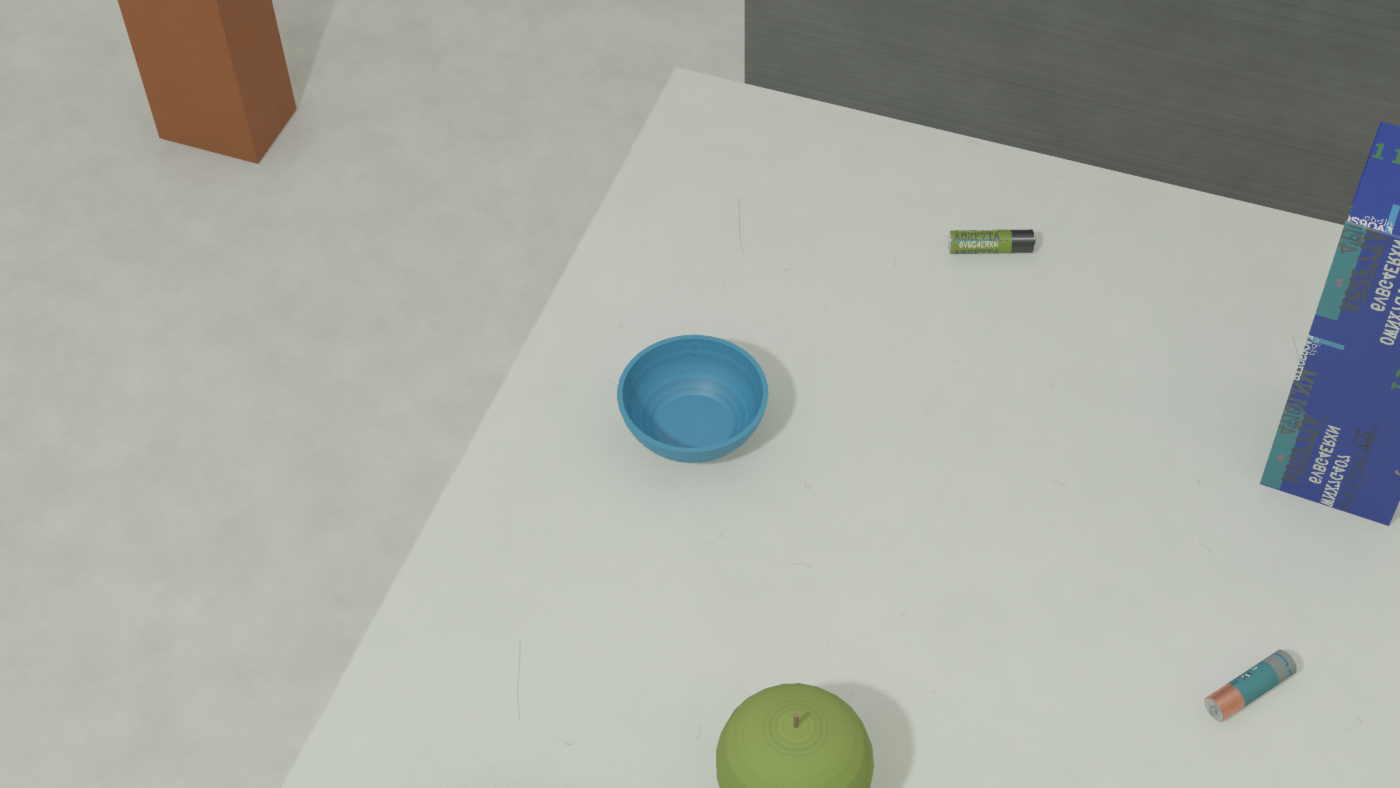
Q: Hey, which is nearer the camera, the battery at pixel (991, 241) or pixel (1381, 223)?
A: pixel (1381, 223)
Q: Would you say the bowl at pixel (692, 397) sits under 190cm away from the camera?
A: yes
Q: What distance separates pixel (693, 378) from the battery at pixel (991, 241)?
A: 20.5cm
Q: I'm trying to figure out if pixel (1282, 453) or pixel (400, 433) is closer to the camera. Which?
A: pixel (1282, 453)
